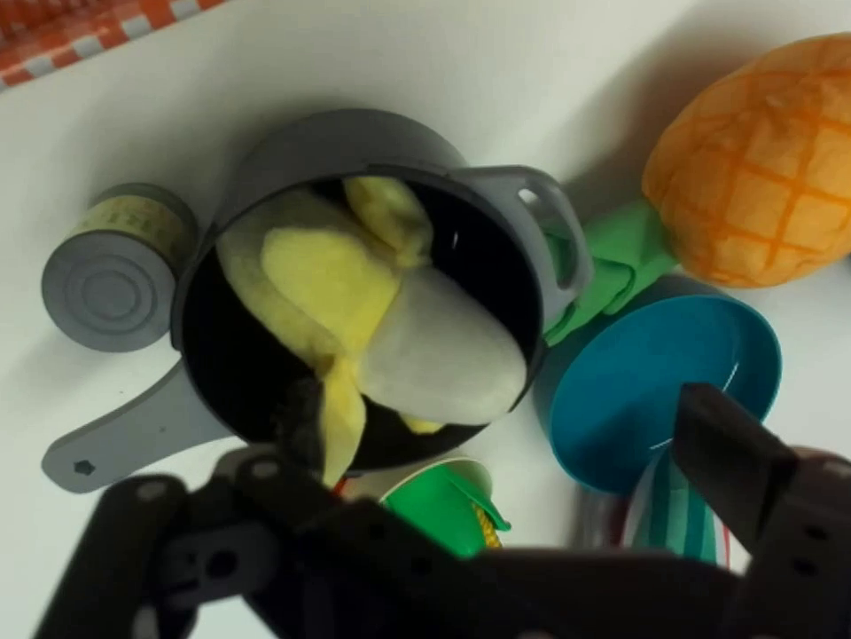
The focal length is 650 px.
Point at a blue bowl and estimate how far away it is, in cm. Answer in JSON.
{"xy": [685, 335], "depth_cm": 32.0}
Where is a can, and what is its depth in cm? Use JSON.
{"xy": [118, 260], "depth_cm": 20.5}
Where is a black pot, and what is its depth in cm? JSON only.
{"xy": [216, 398], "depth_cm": 21.6}
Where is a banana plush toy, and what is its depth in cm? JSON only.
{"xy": [335, 278], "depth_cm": 20.2}
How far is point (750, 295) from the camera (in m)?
0.320
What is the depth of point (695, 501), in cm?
29.5
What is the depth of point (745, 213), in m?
0.220
